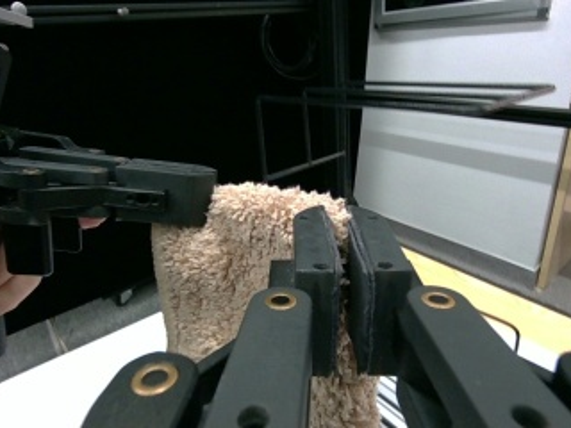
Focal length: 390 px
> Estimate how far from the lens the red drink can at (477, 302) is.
This image doesn't seem to have a red drink can in it.
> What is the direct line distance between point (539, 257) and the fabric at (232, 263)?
5.0 ft
